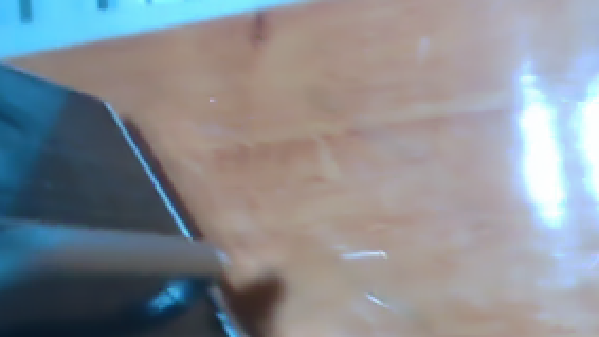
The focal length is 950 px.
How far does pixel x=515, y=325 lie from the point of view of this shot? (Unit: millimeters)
409

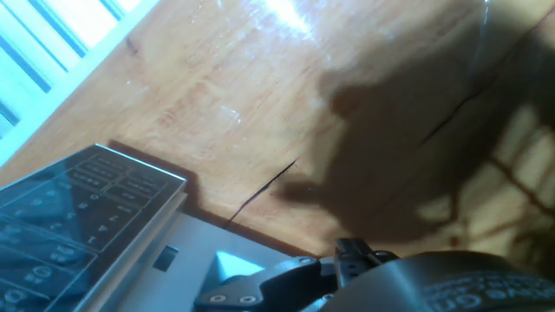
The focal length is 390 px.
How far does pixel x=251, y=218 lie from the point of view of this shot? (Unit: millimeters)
353

